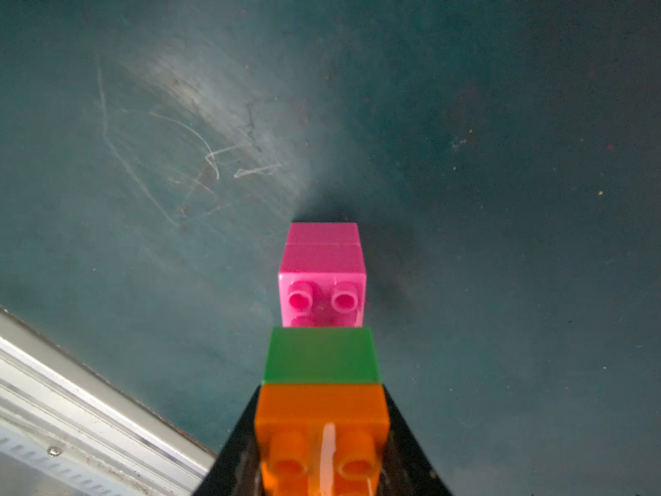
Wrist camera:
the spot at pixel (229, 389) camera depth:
0.19 m.
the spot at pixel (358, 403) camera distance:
0.07 m.
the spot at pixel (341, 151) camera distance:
0.12 m.
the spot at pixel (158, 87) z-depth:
0.10 m.
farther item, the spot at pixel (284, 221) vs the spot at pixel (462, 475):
The spot at pixel (462, 475).
